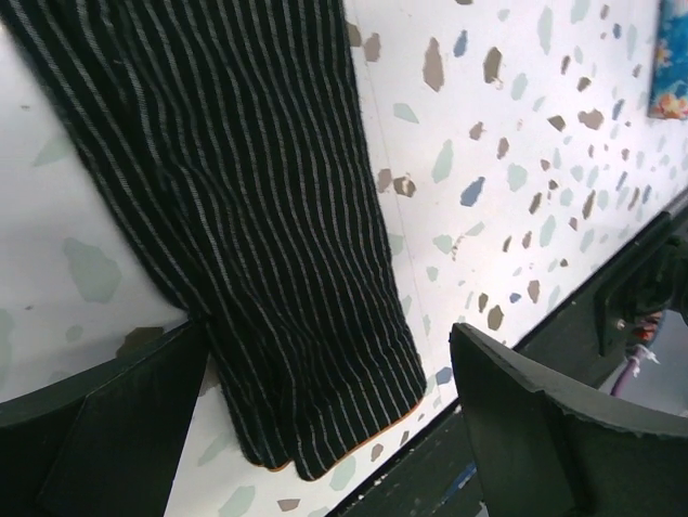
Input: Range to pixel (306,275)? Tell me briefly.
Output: Maybe 15.4 cm.
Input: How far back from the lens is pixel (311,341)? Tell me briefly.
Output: 16.2 cm.
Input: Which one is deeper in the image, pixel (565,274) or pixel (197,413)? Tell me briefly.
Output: Pixel (565,274) is deeper.
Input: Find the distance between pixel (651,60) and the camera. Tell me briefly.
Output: Somewhere near 28.7 cm.
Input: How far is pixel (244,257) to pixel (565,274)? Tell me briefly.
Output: About 25.1 cm apart.
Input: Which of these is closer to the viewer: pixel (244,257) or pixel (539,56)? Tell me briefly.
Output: Pixel (244,257), I think.
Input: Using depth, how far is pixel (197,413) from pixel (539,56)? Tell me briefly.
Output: Best guess: 23.6 cm.
